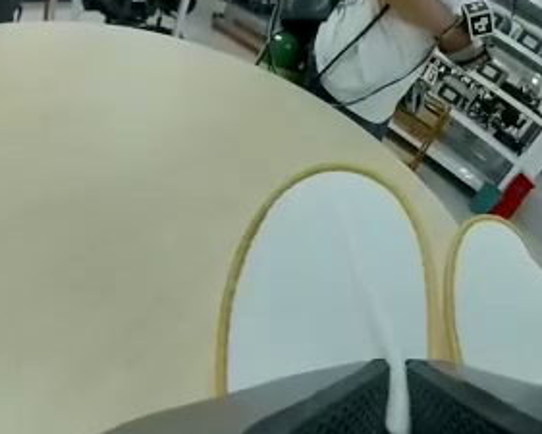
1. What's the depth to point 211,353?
18.3 cm
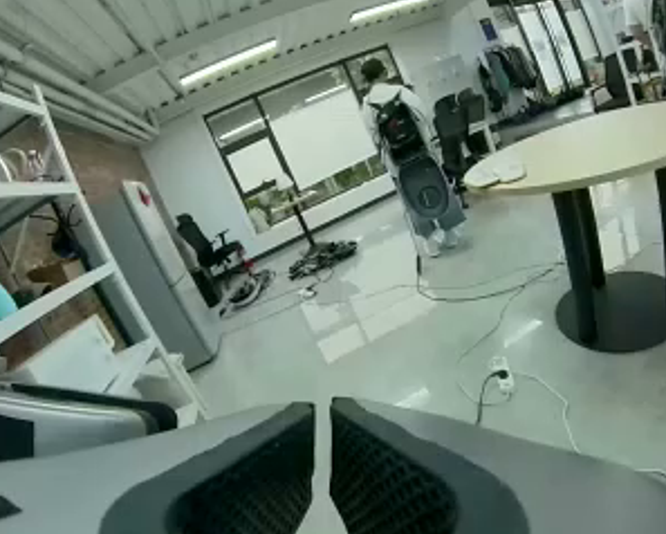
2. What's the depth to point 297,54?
466.0 cm
